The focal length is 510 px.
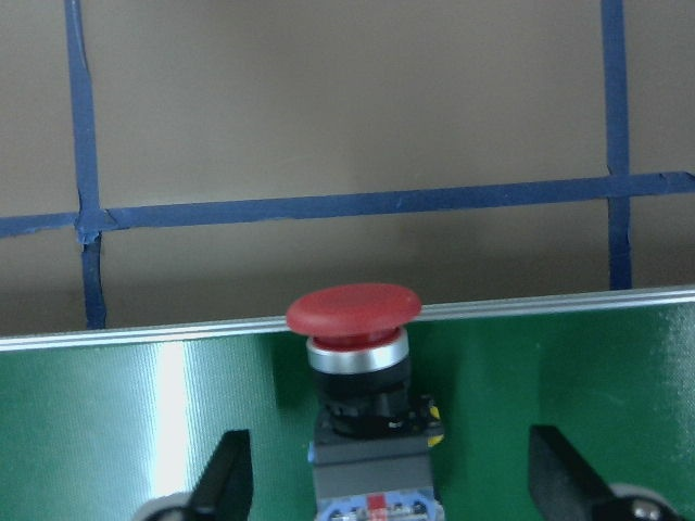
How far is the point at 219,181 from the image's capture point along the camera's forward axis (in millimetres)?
235

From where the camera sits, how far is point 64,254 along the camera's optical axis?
0.238 meters

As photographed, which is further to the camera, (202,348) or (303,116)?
(303,116)

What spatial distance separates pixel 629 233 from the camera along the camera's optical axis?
0.761 feet

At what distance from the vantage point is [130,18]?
23.1cm

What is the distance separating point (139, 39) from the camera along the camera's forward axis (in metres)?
0.231

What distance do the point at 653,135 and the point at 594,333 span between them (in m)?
0.118

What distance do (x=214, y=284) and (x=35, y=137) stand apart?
0.108 m

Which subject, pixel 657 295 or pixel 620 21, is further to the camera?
pixel 620 21

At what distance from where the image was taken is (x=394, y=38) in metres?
0.229

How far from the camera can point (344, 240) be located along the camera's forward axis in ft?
0.772

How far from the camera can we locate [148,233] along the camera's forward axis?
9.32 inches

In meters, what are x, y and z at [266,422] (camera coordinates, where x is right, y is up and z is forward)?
(-0.028, -0.055, 0.171)

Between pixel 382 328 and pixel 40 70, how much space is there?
0.677 ft

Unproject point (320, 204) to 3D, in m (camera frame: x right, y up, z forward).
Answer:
(-0.013, 0.026, 0.234)

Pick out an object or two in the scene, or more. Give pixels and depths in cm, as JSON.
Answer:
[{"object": "red-capped button", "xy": [354, 327], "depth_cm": 14.3}]

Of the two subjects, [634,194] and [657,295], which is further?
[634,194]

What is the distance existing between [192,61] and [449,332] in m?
0.169
